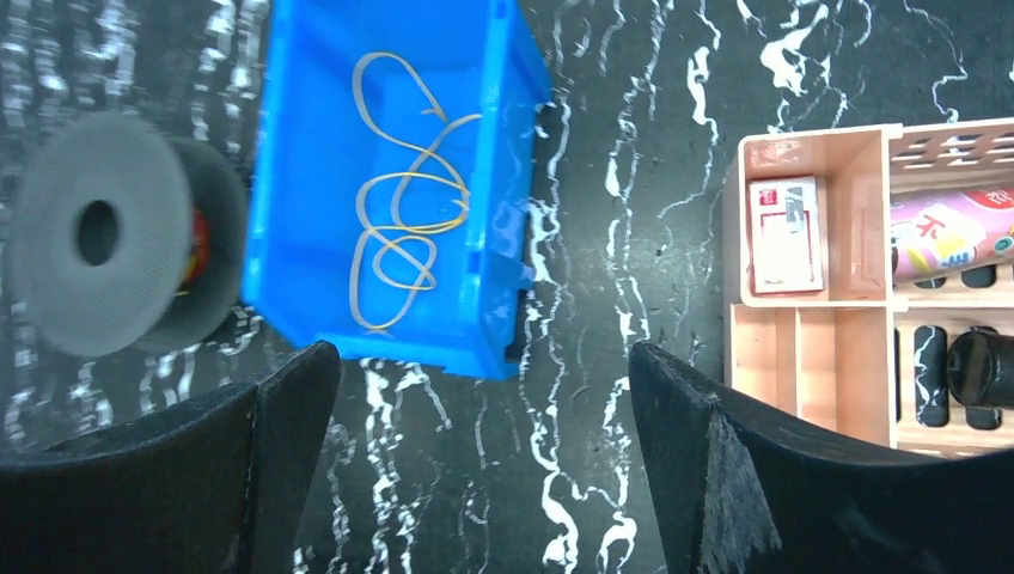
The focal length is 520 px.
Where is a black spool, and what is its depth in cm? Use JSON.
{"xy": [981, 355], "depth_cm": 26.6}
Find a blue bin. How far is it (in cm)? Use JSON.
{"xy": [463, 41], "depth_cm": 35.4}
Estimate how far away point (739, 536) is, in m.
0.081
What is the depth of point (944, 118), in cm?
30.5
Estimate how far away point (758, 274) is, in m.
0.313
